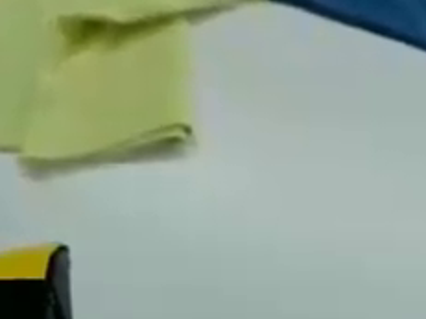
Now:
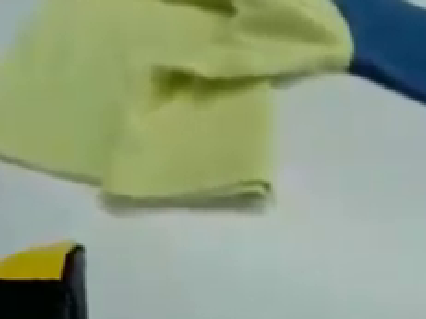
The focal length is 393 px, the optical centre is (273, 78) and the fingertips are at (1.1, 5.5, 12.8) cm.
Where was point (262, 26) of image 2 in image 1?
out of view
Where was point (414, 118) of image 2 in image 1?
[343, 43]
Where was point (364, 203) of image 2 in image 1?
[295, 138]
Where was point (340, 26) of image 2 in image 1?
out of view
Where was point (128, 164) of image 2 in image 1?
[43, 123]
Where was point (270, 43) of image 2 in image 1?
out of view
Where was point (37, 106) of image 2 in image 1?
out of view
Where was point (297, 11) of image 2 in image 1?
out of view
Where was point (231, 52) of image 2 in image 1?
out of view
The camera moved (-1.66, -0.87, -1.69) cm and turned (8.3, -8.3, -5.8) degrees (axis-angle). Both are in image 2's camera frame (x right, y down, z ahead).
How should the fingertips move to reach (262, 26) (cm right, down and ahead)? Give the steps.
Same point in image 1: out of view, so can't triangulate
Depth by eye ≈ 33.7 cm
Right of the camera = (x - centre x) · depth / focal length = (262 - 273) · 33.7 / 393 = -0.9 cm
Down from the camera = (y - centre y) · depth / focal length = (26 - 78) · 33.7 / 393 = -4.5 cm
Offset = (right, down, depth) - fingertips = (-0.9, -4.5, 33.7) - (1.1, 5.5, 12.8) = (-2.0, -10.0, 20.9) cm
Would the fingertips close on that exact spot? no
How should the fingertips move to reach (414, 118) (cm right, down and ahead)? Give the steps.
Same point in image 1: (343, 43)
Lens distortion: too large to triangulate
Depth by eye ≈ 27.6 cm
Right of the camera ≈ 10.4 cm
Down from the camera ≈ 3.0 cm
Offset = (right, down, depth) - fingertips = (10.4, 3.0, 27.6) - (1.1, 5.5, 12.8) = (9.3, -2.5, 14.8) cm
Would the fingertips close on that exact spot? no
